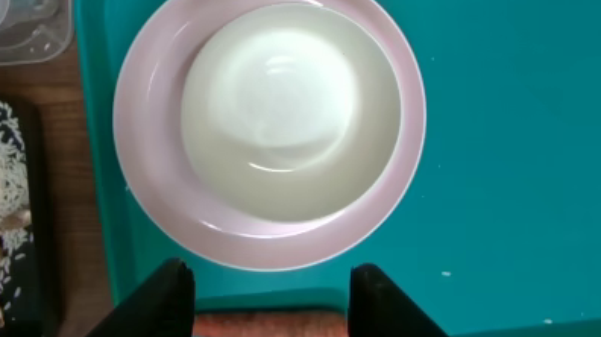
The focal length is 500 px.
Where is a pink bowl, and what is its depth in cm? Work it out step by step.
Location: (243, 242)
Endpoints: (114, 116), (424, 116)
Apparent size = 424 - 114 = 310 px
Actual size ≈ 18.5 cm
Depth = focal length × actual size / apparent size = 500 × 18.5 / 310 = 29.8 cm
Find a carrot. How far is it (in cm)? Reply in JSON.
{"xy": [304, 333], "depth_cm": 31.3}
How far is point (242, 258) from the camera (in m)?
0.31
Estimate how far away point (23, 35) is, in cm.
29.4
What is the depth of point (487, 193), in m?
0.33
